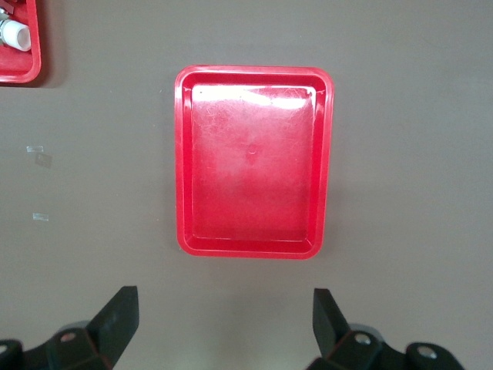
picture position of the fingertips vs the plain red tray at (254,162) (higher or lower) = lower
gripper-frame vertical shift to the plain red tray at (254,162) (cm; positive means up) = +6
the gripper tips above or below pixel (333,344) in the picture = above
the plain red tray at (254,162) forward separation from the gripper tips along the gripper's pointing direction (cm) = 38
